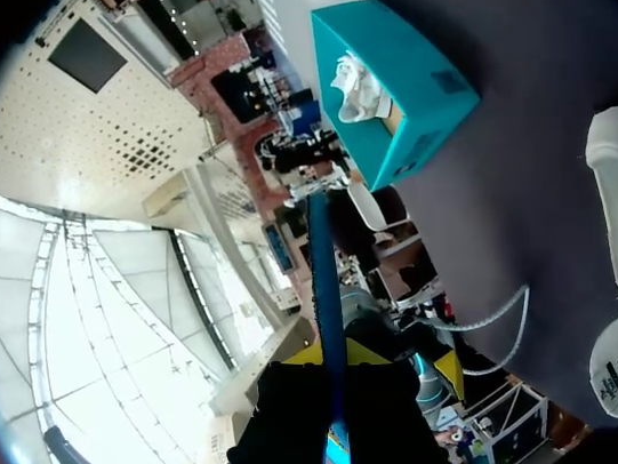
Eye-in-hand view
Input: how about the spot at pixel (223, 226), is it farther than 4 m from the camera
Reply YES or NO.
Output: YES.
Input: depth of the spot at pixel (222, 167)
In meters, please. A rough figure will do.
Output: 6.5 m, roughly.
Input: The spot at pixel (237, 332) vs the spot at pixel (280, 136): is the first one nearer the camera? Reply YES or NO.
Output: NO.
